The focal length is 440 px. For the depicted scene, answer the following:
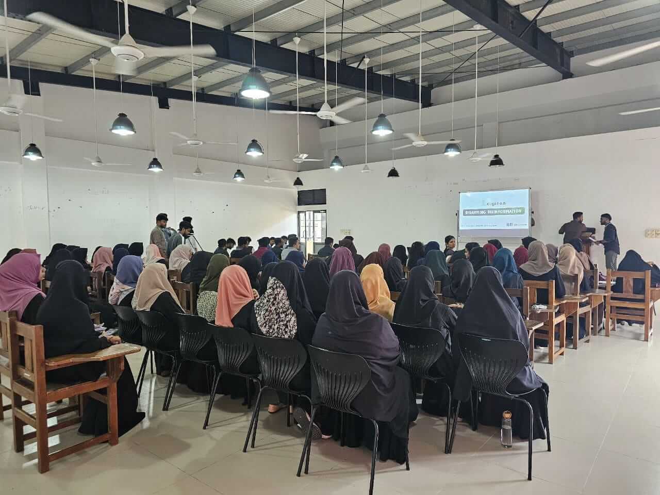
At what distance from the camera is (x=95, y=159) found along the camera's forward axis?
347 inches

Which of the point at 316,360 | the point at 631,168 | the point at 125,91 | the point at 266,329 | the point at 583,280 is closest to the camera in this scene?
the point at 316,360

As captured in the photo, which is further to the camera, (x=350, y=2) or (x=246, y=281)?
(x=350, y=2)

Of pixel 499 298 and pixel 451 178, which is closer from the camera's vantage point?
pixel 499 298

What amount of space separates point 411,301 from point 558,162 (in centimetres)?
682

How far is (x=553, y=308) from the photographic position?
453 centimetres

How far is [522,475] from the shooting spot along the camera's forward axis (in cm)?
253

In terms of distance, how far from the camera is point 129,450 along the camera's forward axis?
2828 mm

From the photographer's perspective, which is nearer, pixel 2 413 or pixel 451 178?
pixel 2 413

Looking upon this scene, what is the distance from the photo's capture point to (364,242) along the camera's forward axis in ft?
38.3

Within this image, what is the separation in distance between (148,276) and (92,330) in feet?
3.22

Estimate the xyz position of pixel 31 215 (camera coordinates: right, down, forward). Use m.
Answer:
(-5.72, -0.62, 8.35)

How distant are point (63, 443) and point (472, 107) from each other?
9760 millimetres

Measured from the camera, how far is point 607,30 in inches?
294

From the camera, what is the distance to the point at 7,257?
5332mm

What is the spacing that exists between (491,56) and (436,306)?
7.33m

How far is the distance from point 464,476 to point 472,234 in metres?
7.59

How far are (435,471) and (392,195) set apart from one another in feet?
29.2

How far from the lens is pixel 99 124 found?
9391 millimetres

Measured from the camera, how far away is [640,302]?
5676 mm

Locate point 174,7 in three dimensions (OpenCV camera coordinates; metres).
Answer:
(-2.20, -3.40, 6.17)

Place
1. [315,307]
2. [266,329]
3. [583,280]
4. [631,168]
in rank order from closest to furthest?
[266,329] < [315,307] < [583,280] < [631,168]

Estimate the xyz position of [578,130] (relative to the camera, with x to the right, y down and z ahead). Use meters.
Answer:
(4.99, -2.35, 8.77)
